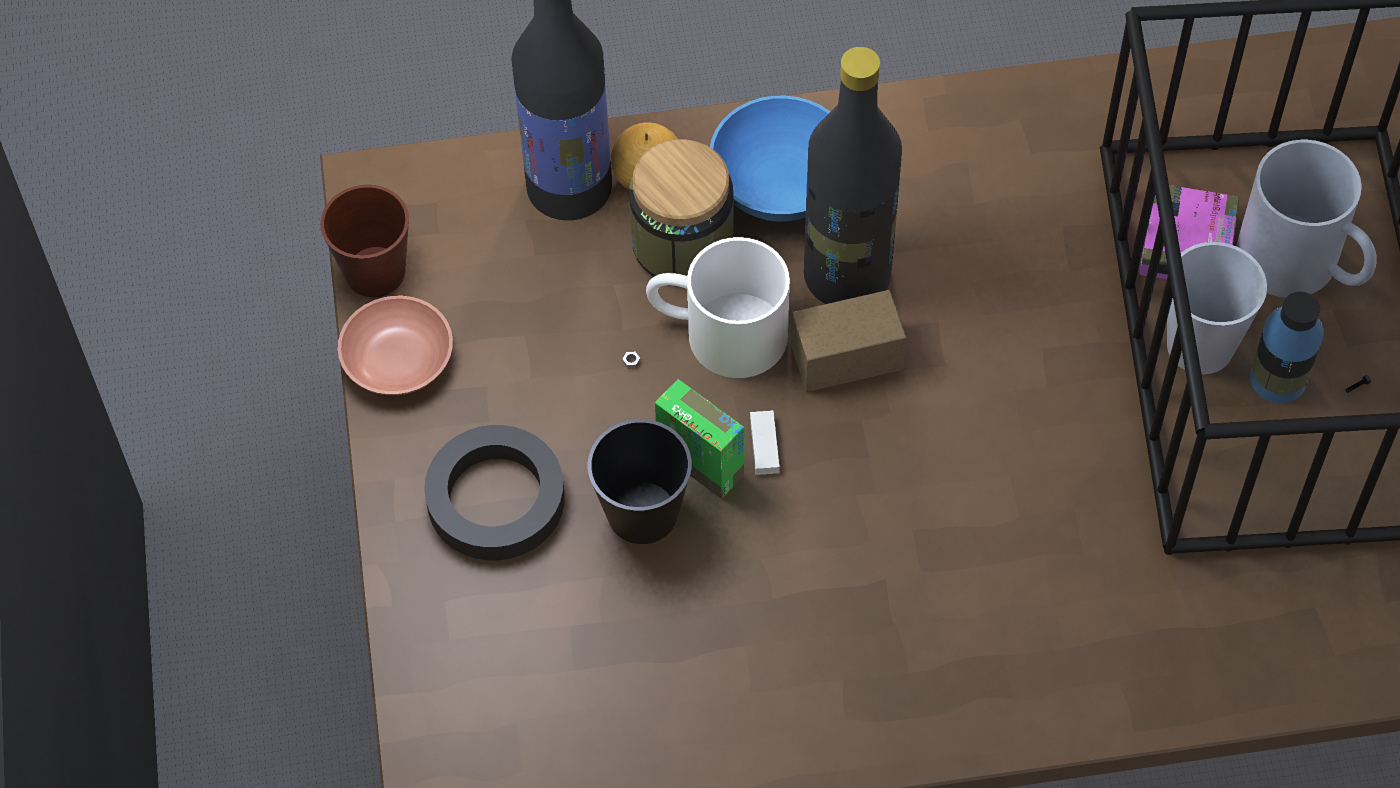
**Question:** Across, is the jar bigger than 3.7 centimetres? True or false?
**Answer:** True.

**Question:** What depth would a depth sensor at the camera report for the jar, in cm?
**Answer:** 234 centimetres.

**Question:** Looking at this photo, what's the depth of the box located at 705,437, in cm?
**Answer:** 226 centimetres.

